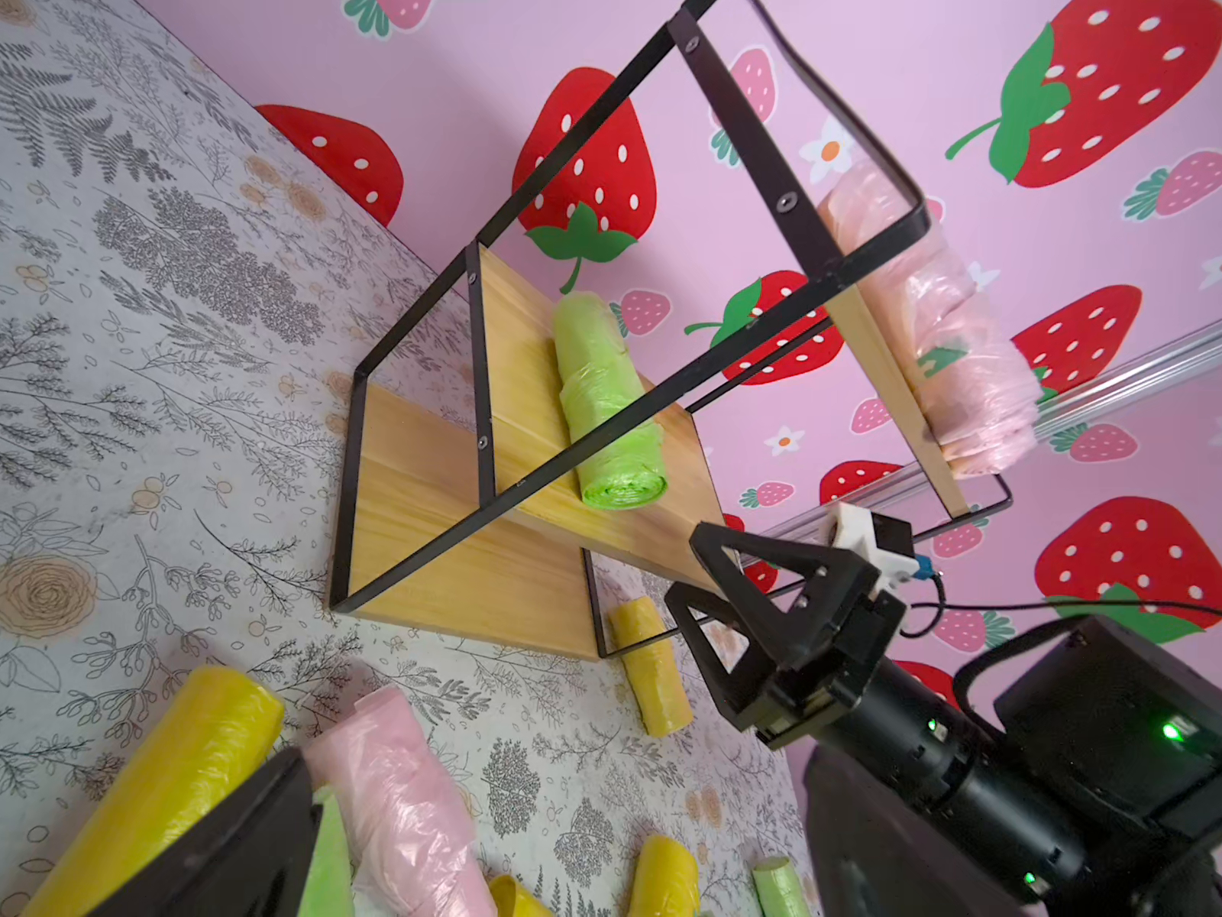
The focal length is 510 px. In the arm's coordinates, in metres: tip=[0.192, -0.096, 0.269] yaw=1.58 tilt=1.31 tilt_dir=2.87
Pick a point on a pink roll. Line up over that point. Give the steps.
Pink roll: pixel (411, 829)
Going straight down, the gripper lands at: (152, 882)
Gap right in the picture: about 0.099 m
Gap up in the picture: about 0.025 m
Picture right, in the arm's axes = (cos(yaw), sin(yaw)) = (cos(1.58), sin(1.58)) = (-0.009, 1.000)
Picture up, in the arm's axes = (-sin(yaw), cos(yaw)) = (-1.000, -0.009)
Move = gap right * picture right + gap up * picture up = 0.099 * (-0.009, 1.000) + 0.025 * (-1.000, -0.009) = (-0.026, 0.099) m
Target = tip + move = (0.192, -0.096) + (-0.026, 0.099) = (0.166, 0.003) m
Distance to move = sqrt((-0.026)^2 + 0.099^2) = 0.102 m
Already lined up (within 0.02 m)? 0.102 >= 0.02, so no
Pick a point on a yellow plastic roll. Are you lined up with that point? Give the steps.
Yellow plastic roll: pixel (207, 746)
Going straight down, the gripper lands at: (152, 882)
Gap right in the picture: about -0.010 m, after correcting for the viewing angle (in raw pixels, the point is right of the landing spot)
Gap up in the picture: about 0.044 m
Picture right, in the arm's axes = (cos(yaw), sin(yaw)) = (cos(1.58), sin(1.58)) = (-0.009, 1.000)
Picture up, in the arm's axes = (-sin(yaw), cos(yaw)) = (-1.000, -0.009)
Move = gap right * picture right + gap up * picture up = -0.010 * (-0.009, 1.000) + 0.044 * (-1.000, -0.009) = (-0.044, -0.010) m
Target = tip + move = (0.192, -0.096) + (-0.044, -0.010) = (0.148, -0.106) m
Distance to move = sqrt((-0.044)^2 + (-0.010)^2) = 0.045 m
Lined up (within 0.02 m)? 0.045 >= 0.02, so no
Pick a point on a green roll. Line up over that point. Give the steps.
Green roll: pixel (624, 475)
Going straight down, the gripper lands at: (152, 882)
Gap right in the picture: about 0.108 m
Gap up in the picture: about 0.173 m
Picture right, in the arm's axes = (cos(yaw), sin(yaw)) = (cos(1.58), sin(1.58)) = (-0.009, 1.000)
Picture up, in the arm's axes = (-sin(yaw), cos(yaw)) = (-1.000, -0.009)
Move = gap right * picture right + gap up * picture up = 0.108 * (-0.009, 1.000) + 0.173 * (-1.000, -0.009) = (-0.174, 0.106) m
Target = tip + move = (0.192, -0.096) + (-0.174, 0.106) = (0.018, 0.010) m
Distance to move = sqrt((-0.174)^2 + 0.106^2) = 0.204 m
Already lined up (within 0.02 m)? 0.204 >= 0.02, so no
